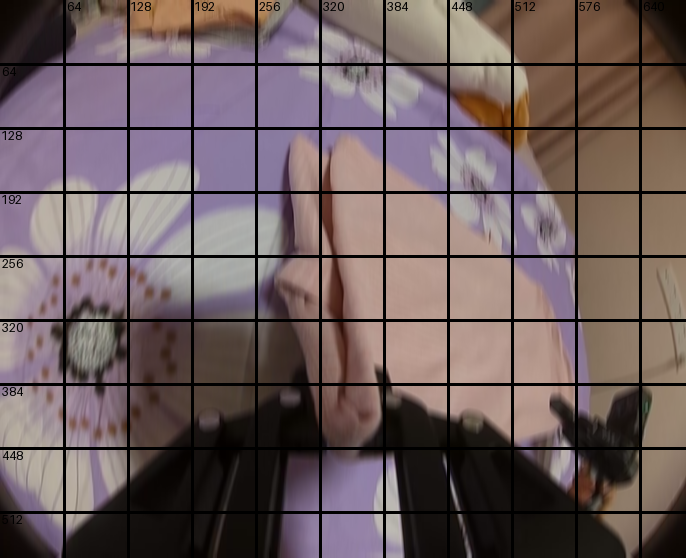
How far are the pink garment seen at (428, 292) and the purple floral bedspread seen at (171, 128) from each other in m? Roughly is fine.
0.25m
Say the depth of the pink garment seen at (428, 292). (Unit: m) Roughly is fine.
0.19m
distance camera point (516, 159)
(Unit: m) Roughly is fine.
0.45m
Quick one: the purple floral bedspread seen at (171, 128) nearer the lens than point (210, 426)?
no
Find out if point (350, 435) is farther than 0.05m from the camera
yes
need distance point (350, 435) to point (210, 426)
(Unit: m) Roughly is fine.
0.04m
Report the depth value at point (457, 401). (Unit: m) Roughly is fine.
0.17m
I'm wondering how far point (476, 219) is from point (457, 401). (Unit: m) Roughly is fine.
0.27m
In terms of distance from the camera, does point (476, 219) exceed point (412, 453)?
yes
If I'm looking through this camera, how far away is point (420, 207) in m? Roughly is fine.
0.24m
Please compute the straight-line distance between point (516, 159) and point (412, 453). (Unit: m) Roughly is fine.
0.62m
